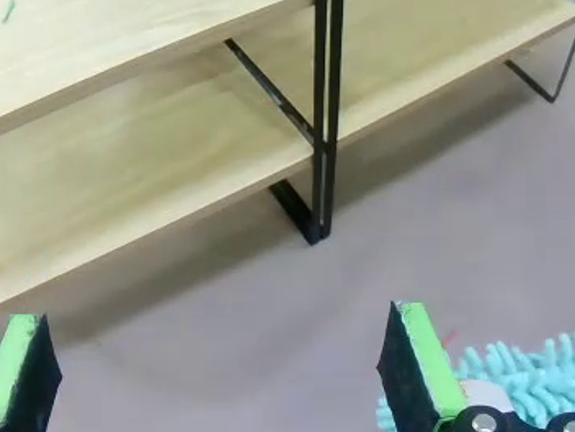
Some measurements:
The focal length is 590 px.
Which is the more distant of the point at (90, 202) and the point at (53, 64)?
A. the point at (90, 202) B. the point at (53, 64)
A
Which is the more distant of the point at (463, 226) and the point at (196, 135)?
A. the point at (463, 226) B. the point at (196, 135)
A
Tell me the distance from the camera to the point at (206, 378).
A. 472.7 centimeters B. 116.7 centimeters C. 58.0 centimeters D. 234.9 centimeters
C
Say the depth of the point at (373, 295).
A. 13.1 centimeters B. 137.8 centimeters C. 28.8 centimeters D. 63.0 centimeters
D
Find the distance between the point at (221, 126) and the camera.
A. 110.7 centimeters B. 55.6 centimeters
B
